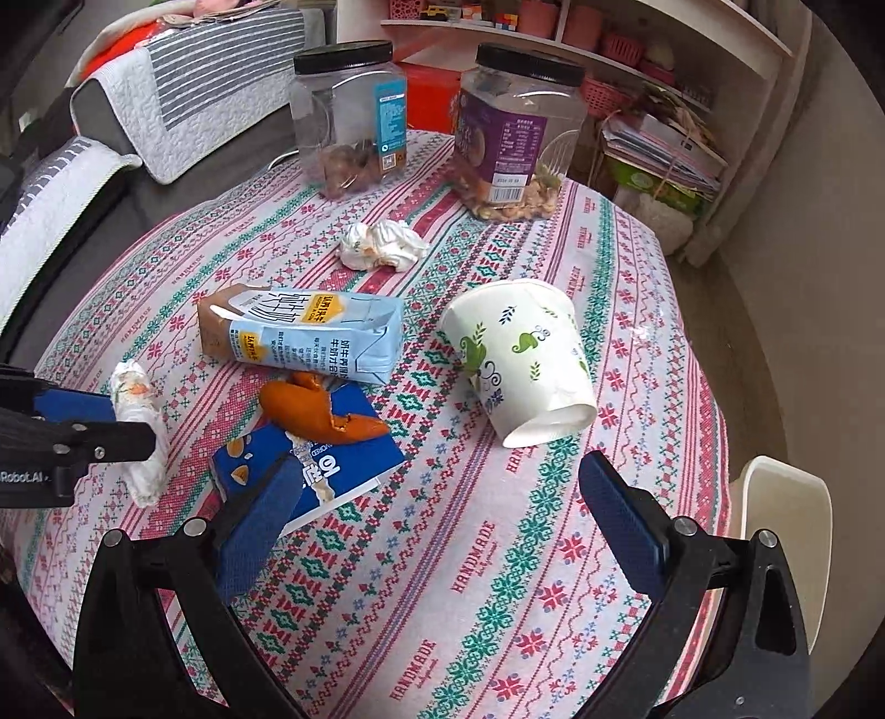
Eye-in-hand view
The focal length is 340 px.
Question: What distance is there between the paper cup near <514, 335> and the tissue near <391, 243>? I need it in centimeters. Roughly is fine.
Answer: About 12 centimeters apart.

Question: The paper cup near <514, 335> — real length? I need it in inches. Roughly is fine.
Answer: 4 inches, roughly.

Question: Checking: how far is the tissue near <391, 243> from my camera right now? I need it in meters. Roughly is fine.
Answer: Estimated at 0.23 meters.

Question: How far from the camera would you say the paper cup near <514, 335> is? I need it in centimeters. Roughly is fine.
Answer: 17 centimeters, roughly.

